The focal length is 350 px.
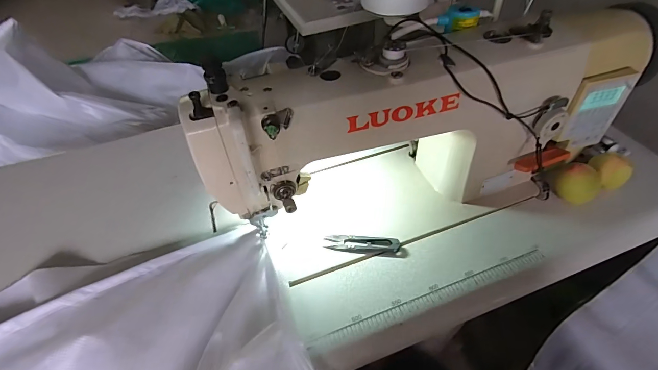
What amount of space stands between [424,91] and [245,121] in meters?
0.18

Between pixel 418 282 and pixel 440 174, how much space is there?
0.17 metres

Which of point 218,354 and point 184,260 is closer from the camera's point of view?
point 218,354

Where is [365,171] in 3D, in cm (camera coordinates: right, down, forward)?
(6.1, -2.3, 58.0)

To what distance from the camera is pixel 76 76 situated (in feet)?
3.93

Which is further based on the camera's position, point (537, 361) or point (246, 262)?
point (537, 361)

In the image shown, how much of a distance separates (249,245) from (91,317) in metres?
0.19

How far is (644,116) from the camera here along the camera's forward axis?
95.1cm

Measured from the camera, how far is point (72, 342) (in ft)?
1.22

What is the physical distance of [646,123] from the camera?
95.2 cm

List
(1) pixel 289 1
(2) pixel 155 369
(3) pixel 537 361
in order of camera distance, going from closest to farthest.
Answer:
(2) pixel 155 369 < (3) pixel 537 361 < (1) pixel 289 1

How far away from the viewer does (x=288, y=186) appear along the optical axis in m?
0.38

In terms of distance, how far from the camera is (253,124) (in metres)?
0.32

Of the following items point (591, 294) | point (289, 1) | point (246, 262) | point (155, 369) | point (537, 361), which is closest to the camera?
point (155, 369)

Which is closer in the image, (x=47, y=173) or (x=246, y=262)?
(x=246, y=262)

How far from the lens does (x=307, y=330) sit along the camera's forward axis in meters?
0.39

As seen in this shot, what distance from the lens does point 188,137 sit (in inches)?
12.34

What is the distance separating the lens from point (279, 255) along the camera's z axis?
457mm

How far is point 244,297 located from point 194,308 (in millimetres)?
55

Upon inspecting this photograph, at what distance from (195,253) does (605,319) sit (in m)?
0.68

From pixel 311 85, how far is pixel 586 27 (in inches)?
15.25

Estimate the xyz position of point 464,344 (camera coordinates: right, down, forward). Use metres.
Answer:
(0.399, 0.469, 1.010)

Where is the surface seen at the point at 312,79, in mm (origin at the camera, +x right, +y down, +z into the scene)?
(-16, -105, 351)
